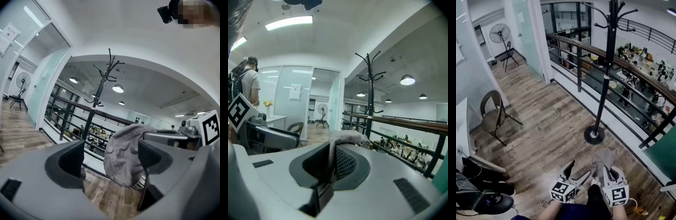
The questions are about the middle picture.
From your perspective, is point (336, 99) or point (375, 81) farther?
point (375, 81)

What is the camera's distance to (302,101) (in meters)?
1.73

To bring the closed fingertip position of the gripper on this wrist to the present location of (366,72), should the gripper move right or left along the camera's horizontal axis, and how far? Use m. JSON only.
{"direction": "right", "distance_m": 1.626}

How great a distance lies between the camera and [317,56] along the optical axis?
1.77 metres

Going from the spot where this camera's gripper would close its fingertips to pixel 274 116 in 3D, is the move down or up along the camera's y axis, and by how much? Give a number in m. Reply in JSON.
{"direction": "down", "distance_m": 0.110}

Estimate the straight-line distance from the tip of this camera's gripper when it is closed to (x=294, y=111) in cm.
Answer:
199.0

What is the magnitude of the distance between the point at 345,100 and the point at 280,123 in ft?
14.88

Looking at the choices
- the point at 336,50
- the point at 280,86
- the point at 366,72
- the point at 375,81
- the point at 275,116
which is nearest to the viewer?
the point at 275,116

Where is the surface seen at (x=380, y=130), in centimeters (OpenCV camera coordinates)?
(394.8, 189.1, 536.0)

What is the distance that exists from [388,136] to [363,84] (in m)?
4.48

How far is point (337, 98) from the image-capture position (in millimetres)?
2098

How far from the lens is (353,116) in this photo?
1550 millimetres

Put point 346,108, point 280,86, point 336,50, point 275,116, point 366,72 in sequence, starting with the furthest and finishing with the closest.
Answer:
1. point 346,108
2. point 366,72
3. point 336,50
4. point 280,86
5. point 275,116

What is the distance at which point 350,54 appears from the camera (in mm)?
1796

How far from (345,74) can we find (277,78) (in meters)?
2.23

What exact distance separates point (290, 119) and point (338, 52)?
2.79 metres

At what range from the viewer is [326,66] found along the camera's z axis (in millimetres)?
1879

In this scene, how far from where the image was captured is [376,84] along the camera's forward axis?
4177 mm

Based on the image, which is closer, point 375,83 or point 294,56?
point 294,56

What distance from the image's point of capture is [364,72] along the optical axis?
323.7cm

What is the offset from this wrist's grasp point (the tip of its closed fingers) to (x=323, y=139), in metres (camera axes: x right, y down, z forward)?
(-0.472, 0.954, 1.956)

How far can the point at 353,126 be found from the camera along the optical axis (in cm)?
609.7

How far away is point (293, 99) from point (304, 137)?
1199 millimetres

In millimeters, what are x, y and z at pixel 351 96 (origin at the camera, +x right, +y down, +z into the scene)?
(1155, -1072, 5276)

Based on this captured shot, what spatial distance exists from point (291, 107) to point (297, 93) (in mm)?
472

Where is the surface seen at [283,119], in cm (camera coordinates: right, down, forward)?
(-129.0, 23.6, 123.9)

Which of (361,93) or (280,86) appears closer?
(280,86)
